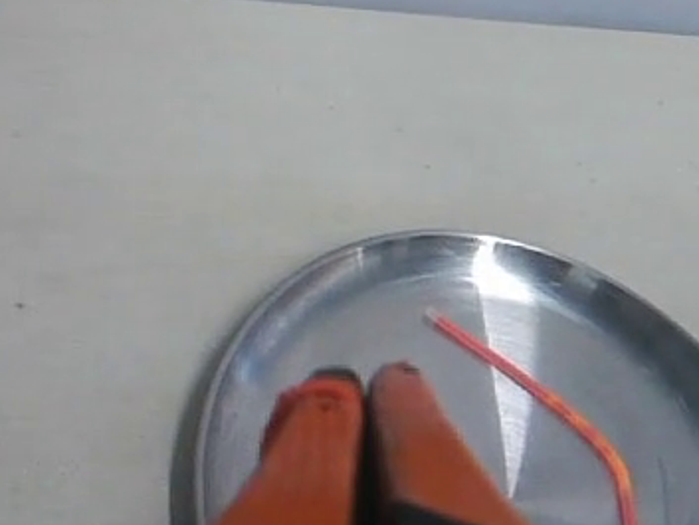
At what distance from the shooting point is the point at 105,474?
1.227ft

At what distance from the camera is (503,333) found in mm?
460

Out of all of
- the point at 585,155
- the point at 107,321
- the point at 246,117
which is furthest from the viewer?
the point at 585,155

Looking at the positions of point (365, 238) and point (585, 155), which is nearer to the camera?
point (365, 238)

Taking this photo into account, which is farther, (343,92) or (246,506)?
(343,92)

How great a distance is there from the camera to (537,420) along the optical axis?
1.428 ft

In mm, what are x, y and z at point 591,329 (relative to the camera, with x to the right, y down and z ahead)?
(116, 32, 473)

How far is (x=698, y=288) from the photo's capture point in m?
0.518

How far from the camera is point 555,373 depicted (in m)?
0.453

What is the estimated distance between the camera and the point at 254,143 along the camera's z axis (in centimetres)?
50.6

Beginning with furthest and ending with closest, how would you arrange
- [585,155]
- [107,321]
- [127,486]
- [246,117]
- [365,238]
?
[585,155]
[246,117]
[365,238]
[107,321]
[127,486]

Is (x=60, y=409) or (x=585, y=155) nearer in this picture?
(x=60, y=409)

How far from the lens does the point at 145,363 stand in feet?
1.337

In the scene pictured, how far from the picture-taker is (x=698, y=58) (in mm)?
667

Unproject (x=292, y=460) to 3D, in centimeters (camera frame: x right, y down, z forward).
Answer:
(-0.5, 1.8, 9.3)

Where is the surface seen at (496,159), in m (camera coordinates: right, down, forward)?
(0.083, -0.058, 0.546)

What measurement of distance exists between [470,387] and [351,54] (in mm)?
231

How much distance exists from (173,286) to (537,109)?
265 millimetres

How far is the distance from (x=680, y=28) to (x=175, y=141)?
0.423 m

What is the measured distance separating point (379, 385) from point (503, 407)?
1.095 ft

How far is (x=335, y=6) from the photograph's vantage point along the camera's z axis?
23.69 inches

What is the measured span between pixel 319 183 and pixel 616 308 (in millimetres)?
159

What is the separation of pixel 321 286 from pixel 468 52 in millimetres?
236
